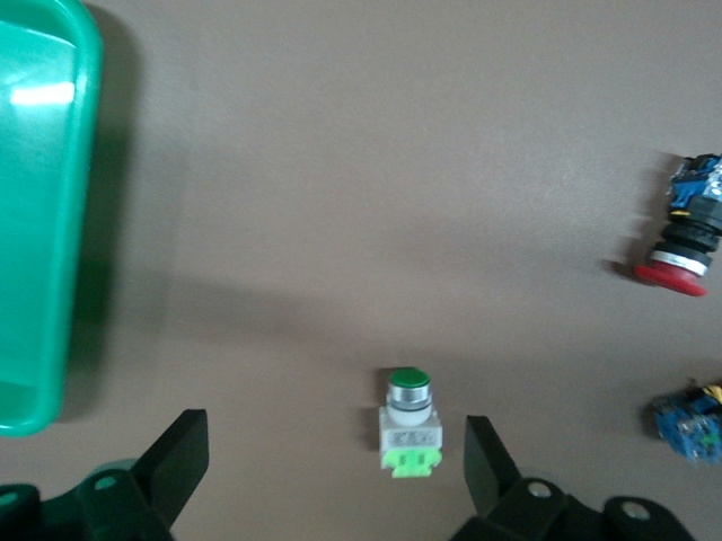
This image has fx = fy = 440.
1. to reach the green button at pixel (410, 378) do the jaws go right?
Yes
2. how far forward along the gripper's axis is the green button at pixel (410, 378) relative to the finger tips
Approx. 11 cm
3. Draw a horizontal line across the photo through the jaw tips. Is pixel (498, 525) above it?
No
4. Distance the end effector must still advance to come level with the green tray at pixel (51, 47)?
Approx. 9 cm
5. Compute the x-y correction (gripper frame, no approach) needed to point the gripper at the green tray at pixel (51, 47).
16 cm to the left, 18 cm up
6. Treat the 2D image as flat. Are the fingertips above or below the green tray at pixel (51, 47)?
Below
